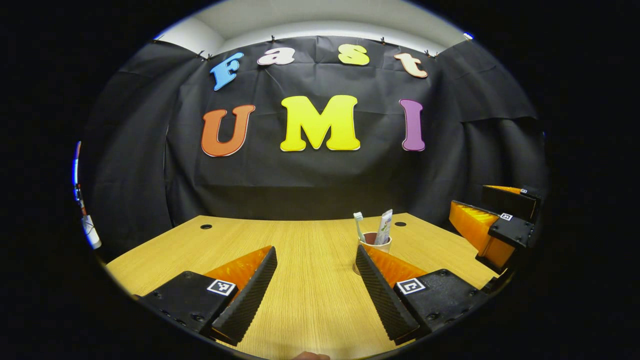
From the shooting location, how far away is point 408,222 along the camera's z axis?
57.6 centimetres

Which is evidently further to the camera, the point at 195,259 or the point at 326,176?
the point at 326,176

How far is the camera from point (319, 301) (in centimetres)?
20.3

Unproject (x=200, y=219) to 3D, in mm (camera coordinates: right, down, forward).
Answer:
(-511, 176, 546)

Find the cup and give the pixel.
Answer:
(376, 245)

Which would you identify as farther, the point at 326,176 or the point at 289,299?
the point at 326,176

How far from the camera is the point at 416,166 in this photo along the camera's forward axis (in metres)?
0.697

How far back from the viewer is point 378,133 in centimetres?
66.0

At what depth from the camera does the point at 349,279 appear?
269 millimetres

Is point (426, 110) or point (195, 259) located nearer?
point (195, 259)

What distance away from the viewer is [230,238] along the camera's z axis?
420 mm

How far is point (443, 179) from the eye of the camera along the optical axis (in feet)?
2.197

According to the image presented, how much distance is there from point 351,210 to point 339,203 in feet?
0.231

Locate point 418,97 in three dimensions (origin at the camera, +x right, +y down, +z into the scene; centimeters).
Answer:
(56.3, -55.1, 63.8)

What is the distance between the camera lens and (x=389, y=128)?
657 mm

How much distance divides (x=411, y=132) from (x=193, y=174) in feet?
3.552

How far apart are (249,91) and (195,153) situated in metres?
0.434

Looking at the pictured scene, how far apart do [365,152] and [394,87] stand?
47.7 centimetres
